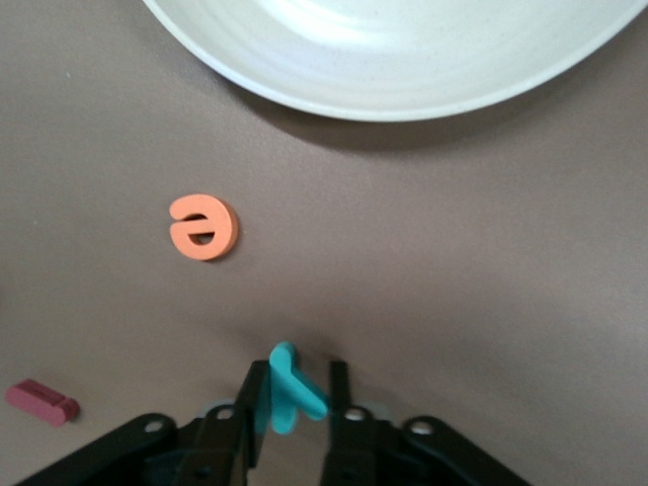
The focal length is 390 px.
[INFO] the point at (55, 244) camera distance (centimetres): 16.5
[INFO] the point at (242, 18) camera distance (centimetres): 14.1
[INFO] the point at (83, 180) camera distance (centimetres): 16.2
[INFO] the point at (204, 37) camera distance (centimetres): 13.3
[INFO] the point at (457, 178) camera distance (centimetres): 14.9
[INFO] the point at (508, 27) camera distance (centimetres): 13.1
